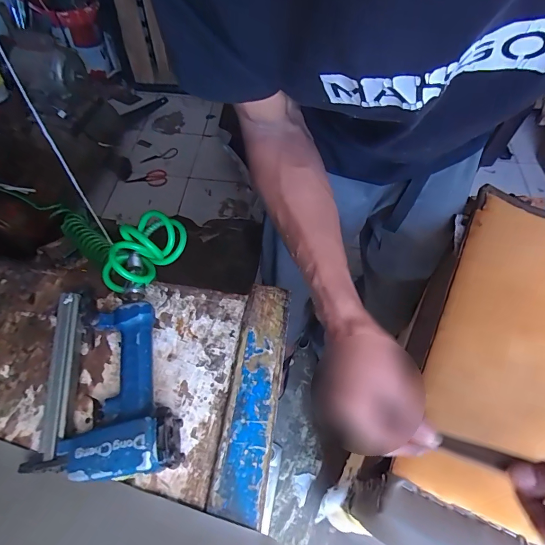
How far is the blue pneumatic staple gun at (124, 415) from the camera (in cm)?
37.5
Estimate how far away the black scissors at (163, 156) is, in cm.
169.2
